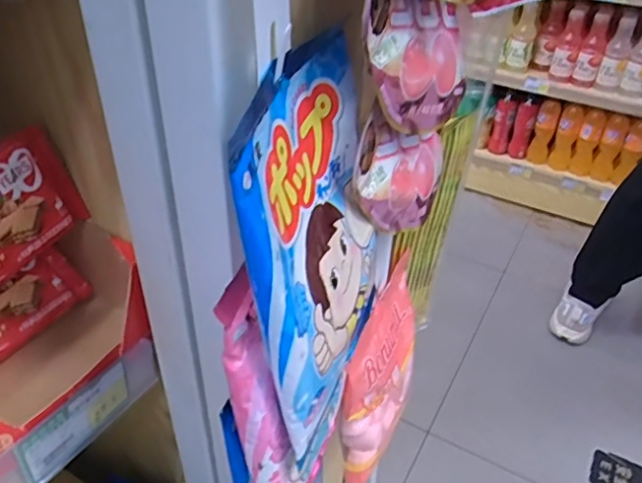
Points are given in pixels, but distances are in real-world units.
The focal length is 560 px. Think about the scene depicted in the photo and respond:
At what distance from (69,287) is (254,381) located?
0.186 metres

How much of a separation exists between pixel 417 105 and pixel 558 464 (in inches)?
53.65

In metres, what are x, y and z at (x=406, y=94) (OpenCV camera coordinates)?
(0.046, -0.079, 0.299)

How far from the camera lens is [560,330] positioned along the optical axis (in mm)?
1386

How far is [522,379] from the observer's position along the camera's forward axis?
1425 mm

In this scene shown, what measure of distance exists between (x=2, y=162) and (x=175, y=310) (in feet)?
0.390

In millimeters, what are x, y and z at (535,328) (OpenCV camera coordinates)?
(546, 222, 1420)

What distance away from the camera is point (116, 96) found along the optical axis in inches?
9.73

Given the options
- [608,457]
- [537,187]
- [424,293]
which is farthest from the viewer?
[537,187]

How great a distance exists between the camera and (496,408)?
4.775 ft

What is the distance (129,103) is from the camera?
0.246m

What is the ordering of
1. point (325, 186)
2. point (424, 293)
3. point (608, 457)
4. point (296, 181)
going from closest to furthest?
point (296, 181) < point (325, 186) < point (424, 293) < point (608, 457)

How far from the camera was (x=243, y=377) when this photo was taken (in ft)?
0.815

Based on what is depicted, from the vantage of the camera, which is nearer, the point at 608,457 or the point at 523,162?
the point at 608,457

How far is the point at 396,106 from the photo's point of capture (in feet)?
0.977

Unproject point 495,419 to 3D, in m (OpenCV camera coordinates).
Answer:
(0.455, 0.463, 1.455)

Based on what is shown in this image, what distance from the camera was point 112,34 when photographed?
229 millimetres

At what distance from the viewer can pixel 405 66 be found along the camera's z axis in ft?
0.950

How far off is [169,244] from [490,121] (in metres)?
1.801

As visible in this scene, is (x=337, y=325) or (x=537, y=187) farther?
(x=537, y=187)

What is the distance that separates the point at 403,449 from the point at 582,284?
575 millimetres

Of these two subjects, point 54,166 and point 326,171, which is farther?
point 54,166

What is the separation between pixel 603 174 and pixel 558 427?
845 millimetres
